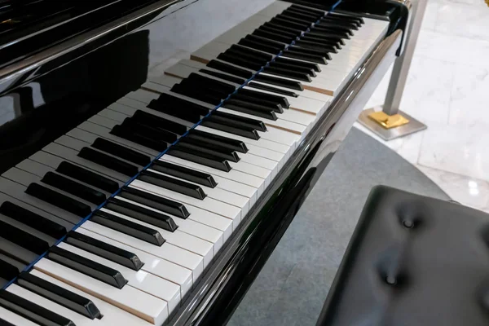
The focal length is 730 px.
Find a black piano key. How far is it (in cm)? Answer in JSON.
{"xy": [59, 295], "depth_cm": 70.5}
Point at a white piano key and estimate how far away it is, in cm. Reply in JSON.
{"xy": [154, 249], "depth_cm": 74.0}
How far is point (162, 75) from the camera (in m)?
0.830
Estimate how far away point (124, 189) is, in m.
0.790
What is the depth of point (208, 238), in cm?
75.4
